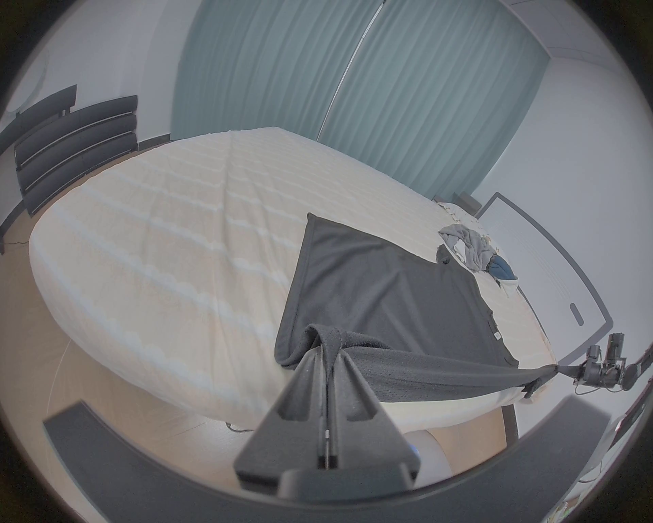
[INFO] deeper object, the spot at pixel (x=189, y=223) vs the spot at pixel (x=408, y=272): The spot at pixel (x=408, y=272)
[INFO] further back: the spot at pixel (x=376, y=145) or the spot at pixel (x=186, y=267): The spot at pixel (x=376, y=145)
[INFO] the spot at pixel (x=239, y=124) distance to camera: 1.302 metres
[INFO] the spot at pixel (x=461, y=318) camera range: 0.337 metres
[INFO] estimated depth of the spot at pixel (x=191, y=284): 0.176 metres
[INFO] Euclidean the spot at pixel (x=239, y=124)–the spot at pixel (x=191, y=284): 1.842 metres
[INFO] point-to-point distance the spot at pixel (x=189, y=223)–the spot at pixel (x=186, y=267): 0.089 metres
